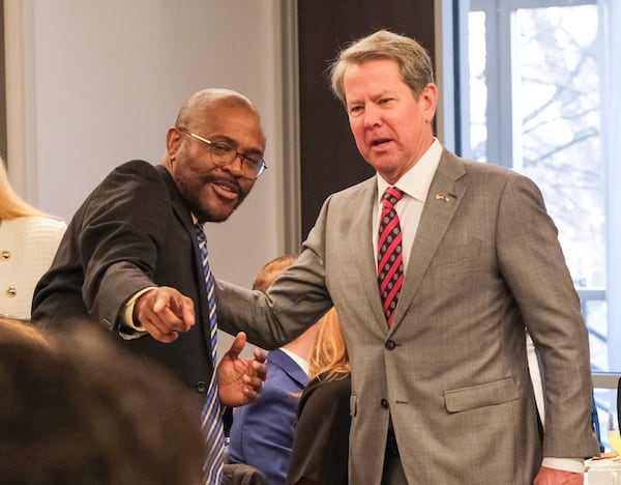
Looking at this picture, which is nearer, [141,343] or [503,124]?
[141,343]

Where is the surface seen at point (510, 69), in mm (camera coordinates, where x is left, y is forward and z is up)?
(-993, 8785, 854)

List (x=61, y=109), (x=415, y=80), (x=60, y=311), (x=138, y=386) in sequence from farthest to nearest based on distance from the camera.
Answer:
1. (x=61, y=109)
2. (x=415, y=80)
3. (x=60, y=311)
4. (x=138, y=386)

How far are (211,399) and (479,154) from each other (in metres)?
5.65

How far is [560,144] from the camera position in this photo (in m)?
8.66

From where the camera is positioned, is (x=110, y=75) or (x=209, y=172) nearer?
(x=209, y=172)

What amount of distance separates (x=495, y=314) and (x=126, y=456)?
10.4 ft

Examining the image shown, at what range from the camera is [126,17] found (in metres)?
7.65

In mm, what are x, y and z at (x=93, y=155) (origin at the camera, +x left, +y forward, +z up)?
(884, 7227, 352)

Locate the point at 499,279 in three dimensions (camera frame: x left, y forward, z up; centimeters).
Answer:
(-40, 375, -8)

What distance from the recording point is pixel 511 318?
3790mm

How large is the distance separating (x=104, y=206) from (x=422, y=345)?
0.87 metres

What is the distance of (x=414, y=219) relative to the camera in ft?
12.8

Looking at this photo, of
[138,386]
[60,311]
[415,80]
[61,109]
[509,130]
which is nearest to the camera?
[138,386]

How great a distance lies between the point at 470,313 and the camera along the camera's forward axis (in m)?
3.70

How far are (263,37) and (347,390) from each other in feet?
16.0

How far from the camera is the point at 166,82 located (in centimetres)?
816

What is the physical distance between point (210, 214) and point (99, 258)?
0.49 meters

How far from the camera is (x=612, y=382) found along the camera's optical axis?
8.25 meters

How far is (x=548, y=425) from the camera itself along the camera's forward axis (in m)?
3.74

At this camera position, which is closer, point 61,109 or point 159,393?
point 159,393

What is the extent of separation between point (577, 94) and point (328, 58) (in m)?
1.33

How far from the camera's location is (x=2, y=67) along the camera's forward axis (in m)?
6.57
